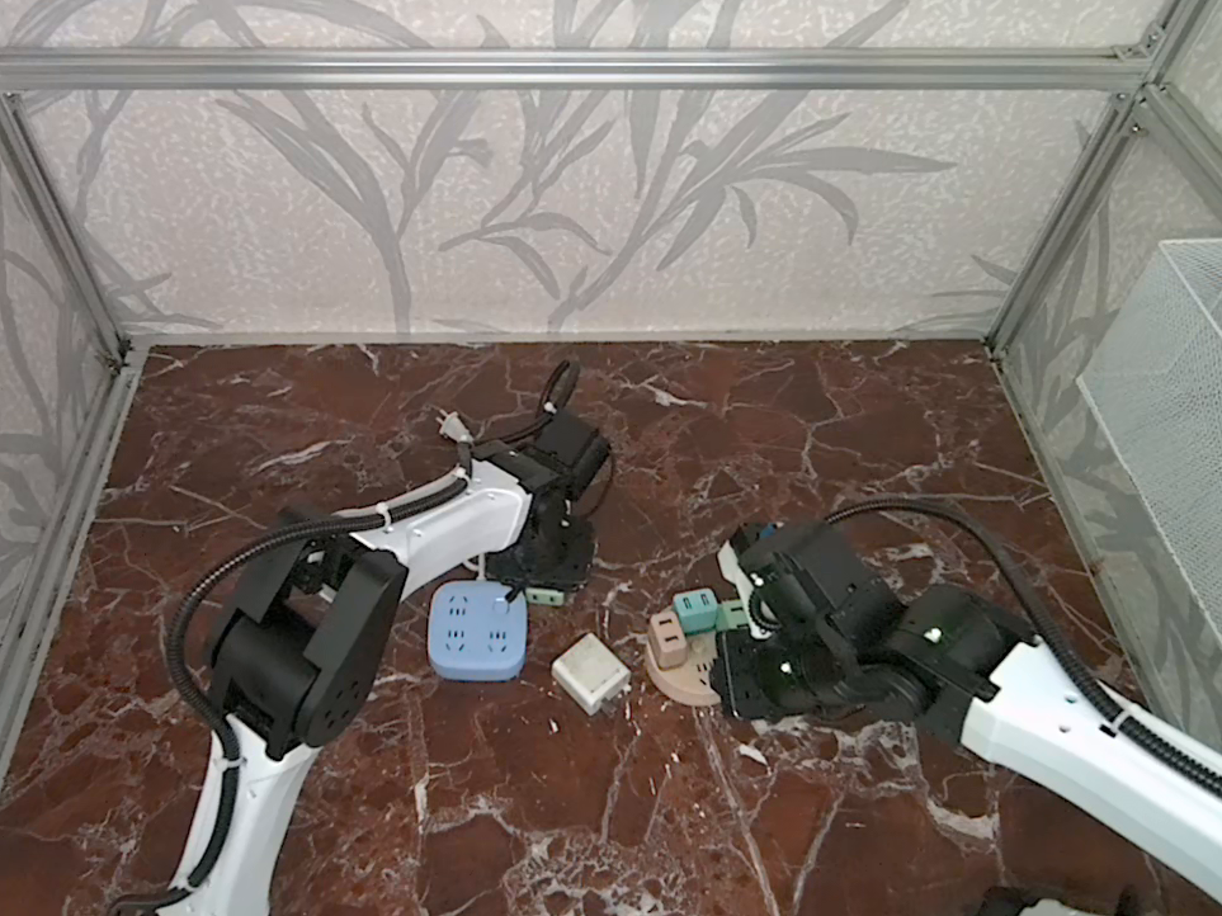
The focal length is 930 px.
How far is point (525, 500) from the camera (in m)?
0.726
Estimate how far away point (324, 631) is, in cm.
55.8
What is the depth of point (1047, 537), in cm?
105.6
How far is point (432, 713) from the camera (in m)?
0.918
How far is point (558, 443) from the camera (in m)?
0.830
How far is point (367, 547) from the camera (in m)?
0.585
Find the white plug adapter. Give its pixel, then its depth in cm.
(589, 669), 91.5 cm
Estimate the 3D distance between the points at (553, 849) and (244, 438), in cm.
60.2
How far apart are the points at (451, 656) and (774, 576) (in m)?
0.411
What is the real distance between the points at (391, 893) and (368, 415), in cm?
55.3
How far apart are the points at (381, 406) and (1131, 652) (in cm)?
89.5
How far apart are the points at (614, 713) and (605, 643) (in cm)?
7.1
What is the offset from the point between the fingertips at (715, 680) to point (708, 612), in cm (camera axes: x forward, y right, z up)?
11.3, 1.8, 3.5
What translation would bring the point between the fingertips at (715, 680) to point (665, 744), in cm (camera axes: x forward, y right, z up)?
10.7, -2.5, -9.0
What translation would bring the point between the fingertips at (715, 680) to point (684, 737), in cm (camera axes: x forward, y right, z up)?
11.3, -0.6, -8.6
